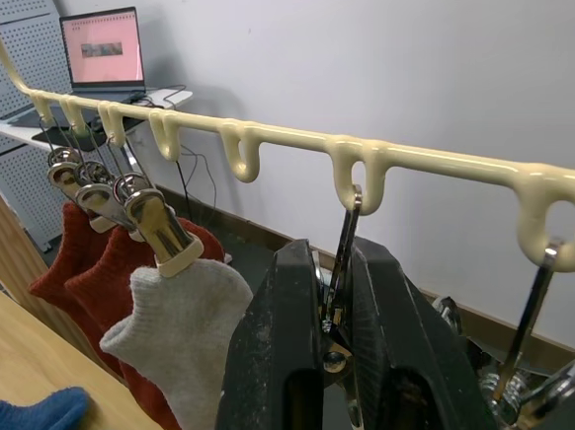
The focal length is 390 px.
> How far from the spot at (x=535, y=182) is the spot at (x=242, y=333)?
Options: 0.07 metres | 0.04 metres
0.07 metres
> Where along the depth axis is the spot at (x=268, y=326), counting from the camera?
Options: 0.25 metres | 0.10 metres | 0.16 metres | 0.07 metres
0.07 metres
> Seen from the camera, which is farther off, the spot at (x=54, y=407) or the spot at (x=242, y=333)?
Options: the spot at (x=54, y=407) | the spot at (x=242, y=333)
the spot at (x=54, y=407)
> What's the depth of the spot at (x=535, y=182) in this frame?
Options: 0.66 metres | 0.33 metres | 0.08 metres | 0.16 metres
0.08 metres
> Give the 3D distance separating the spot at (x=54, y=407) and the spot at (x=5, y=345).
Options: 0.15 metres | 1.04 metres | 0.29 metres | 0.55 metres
0.15 metres
